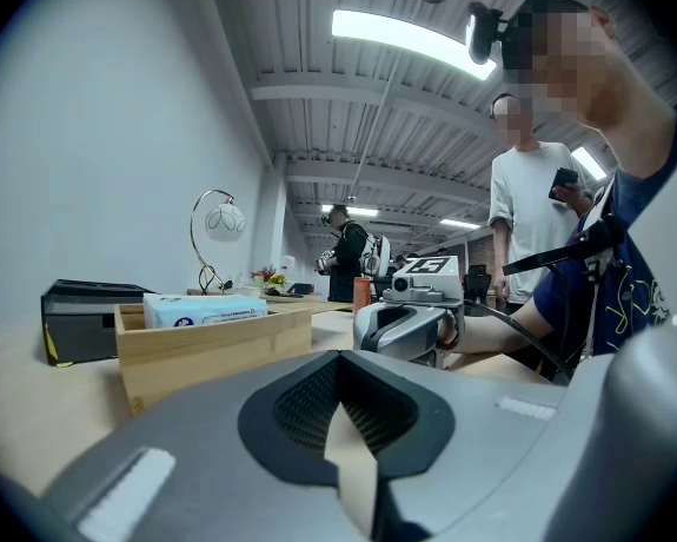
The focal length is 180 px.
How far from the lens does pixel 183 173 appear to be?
3.086 ft

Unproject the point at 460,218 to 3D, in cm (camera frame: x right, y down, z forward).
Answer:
(334.1, -141.4, 420.5)

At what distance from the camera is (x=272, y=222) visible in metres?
2.47

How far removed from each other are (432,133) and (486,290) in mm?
2584

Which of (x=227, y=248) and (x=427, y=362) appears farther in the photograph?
(x=227, y=248)

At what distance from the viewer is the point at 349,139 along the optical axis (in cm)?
238.6

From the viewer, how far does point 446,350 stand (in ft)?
0.58

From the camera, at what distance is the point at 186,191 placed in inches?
40.00

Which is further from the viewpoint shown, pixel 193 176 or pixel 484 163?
pixel 484 163

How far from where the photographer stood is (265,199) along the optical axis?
2497 mm

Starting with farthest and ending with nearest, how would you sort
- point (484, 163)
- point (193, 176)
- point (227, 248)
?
point (484, 163), point (227, 248), point (193, 176)

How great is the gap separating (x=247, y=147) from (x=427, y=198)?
3718 mm

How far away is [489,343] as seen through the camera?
0.24 metres

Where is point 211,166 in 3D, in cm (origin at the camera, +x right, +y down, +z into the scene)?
(-113.3, -93.3, 123.8)

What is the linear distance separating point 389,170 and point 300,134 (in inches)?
66.39

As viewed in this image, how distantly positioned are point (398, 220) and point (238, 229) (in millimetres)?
4453

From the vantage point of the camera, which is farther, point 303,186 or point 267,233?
point 303,186

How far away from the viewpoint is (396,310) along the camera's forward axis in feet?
0.60

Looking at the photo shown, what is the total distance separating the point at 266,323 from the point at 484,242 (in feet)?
19.86

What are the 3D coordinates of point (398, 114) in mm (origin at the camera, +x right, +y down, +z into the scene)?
(807, -2057, 1827)

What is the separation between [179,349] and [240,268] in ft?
7.27

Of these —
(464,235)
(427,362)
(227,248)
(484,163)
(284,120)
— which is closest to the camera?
(427,362)

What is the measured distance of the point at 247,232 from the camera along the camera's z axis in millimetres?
2161
